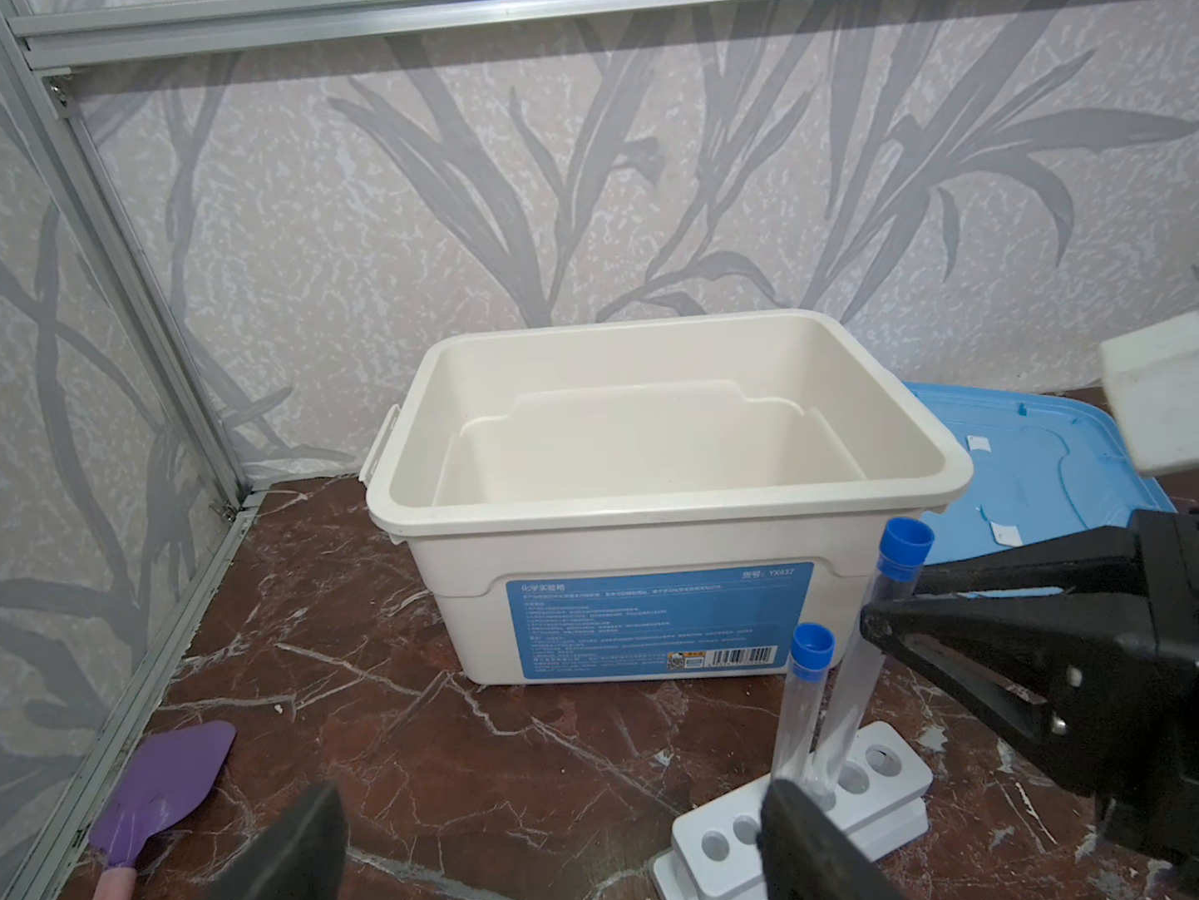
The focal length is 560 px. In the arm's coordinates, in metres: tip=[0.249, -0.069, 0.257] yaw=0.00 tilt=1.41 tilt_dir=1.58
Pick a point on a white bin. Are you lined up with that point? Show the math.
White bin: pixel (618, 553)
Spot straight below the gripper: below the picture
Gap right in the picture ~ 0.033 m
Gap up in the picture ~ 0.191 m
Picture right, in the arm's axes = (cos(yaw), sin(yaw)) = (cos(0.00), sin(0.00)) = (1.000, 0.000)
Picture up, in the arm's axes = (-sin(yaw), cos(yaw)) = (0.000, 1.000)
Move = gap right * picture right + gap up * picture up = 0.033 * (1.000, 0.000) + 0.191 * (0.000, 1.000) = (0.033, 0.191) m
New position = tip + move = (0.249, -0.069) + (0.033, 0.191) = (0.282, 0.122) m
Distance to move = sqrt(0.033**2 + 0.191**2) = 0.194 m
Lined up (within 0.02 m)? 0.194 >= 0.02, so no
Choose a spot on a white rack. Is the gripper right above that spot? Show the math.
White rack: pixel (880, 769)
Spot straight below the gripper: below the picture
Gap right in the picture ~ 0.170 m
Gap up in the picture ~ 0.118 m
Picture right, in the arm's axes = (cos(yaw), sin(yaw)) = (cos(0.00), sin(0.00)) = (1.000, 0.000)
Picture up, in the arm's axes = (-sin(yaw), cos(yaw)) = (0.000, 1.000)
Move = gap right * picture right + gap up * picture up = 0.170 * (1.000, 0.000) + 0.118 * (0.000, 1.000) = (0.170, 0.118) m
New position = tip + move = (0.249, -0.069) + (0.170, 0.118) = (0.419, 0.049) m
Distance to move = sqrt(0.170**2 + 0.118**2) = 0.207 m
Lined up (within 0.02 m)? 0.207 >= 0.02, so no
